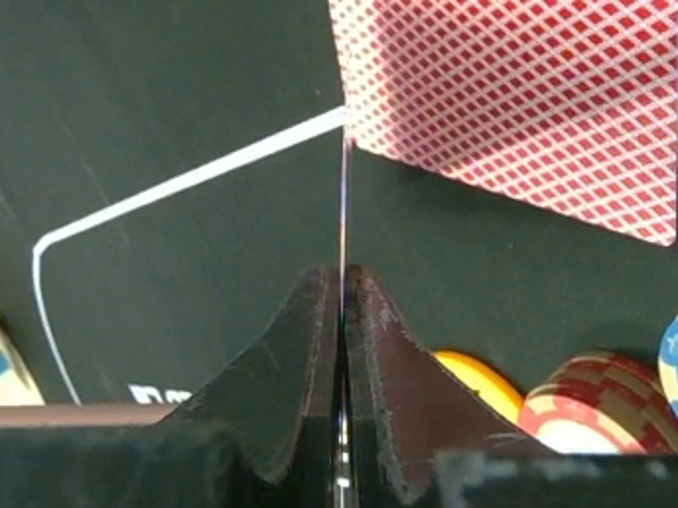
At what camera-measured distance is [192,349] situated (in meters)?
0.382

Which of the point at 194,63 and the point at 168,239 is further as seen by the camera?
the point at 168,239

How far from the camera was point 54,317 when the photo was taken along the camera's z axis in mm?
547

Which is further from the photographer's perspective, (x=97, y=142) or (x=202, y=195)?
(x=97, y=142)

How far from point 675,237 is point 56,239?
14.55 inches

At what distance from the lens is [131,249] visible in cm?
38.2

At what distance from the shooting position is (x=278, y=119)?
240 millimetres

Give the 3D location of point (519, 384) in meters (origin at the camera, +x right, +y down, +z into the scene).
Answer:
(0.045, 0.032, 0.215)

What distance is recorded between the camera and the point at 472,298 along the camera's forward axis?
0.697 ft

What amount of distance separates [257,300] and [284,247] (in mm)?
41

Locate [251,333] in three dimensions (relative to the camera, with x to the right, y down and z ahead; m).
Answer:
(-0.033, 0.029, 0.325)

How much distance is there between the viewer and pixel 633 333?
0.580ft

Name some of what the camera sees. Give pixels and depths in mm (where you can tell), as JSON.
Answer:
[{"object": "orange button", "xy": [470, 381]}, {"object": "single card", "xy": [343, 199], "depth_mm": 231}, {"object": "red chip", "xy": [600, 408], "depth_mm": 172}]

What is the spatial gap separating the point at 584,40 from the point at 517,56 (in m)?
0.016

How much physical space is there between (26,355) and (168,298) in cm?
34.2

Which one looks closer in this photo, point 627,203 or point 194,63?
point 627,203

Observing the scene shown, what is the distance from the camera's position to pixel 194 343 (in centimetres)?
37.5

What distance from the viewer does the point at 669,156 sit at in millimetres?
149
